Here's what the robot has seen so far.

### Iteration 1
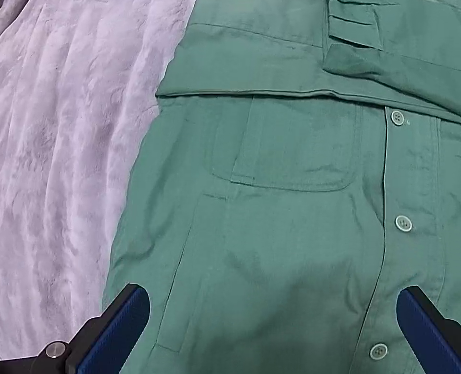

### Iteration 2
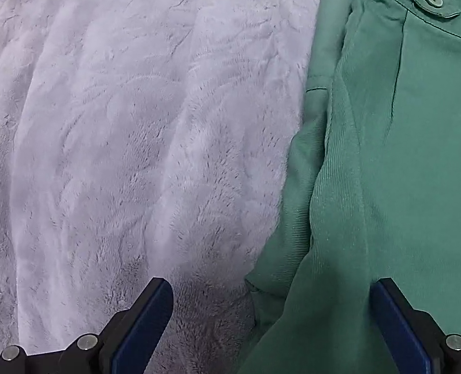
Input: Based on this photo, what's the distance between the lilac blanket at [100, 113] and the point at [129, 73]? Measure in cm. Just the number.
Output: 3.0
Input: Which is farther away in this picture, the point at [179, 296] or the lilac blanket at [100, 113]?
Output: lilac blanket at [100, 113]
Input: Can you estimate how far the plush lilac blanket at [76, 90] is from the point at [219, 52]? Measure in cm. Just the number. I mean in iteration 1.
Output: 19.9
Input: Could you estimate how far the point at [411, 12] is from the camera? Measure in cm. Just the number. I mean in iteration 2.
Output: 13.2
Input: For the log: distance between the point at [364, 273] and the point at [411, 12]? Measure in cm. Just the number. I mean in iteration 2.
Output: 15.5
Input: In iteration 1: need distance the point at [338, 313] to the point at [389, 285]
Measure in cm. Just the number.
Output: 4.6
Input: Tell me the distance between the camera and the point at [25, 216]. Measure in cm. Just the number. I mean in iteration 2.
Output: 15.3
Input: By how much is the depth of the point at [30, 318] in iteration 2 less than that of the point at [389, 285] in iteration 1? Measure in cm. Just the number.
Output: 6.2
